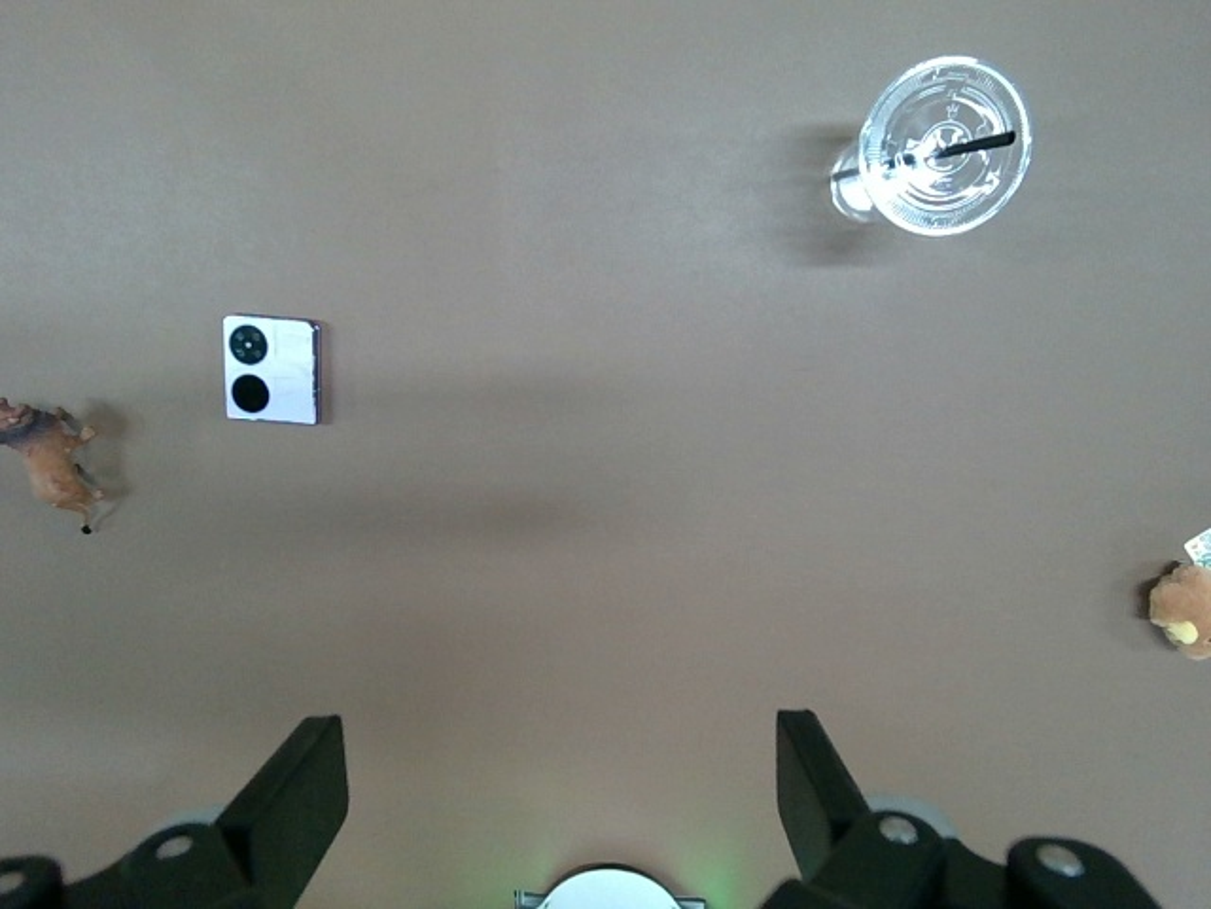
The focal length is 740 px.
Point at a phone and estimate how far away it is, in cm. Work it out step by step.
Location: (275, 370)
Edge pixels: (271, 317), (271, 421)
Apparent size = 421 − 317 = 104 px
Actual size ≈ 8.5 cm
Depth = focal length × actual size ÷ apparent size = 740 × 8.5 ÷ 104 = 60.5 cm
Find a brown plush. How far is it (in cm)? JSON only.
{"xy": [1185, 610], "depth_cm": 59.2}
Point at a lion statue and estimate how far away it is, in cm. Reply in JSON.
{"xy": [55, 466], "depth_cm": 60.1}
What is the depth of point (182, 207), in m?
0.583
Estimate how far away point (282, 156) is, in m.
0.570
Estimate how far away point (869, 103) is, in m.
0.542
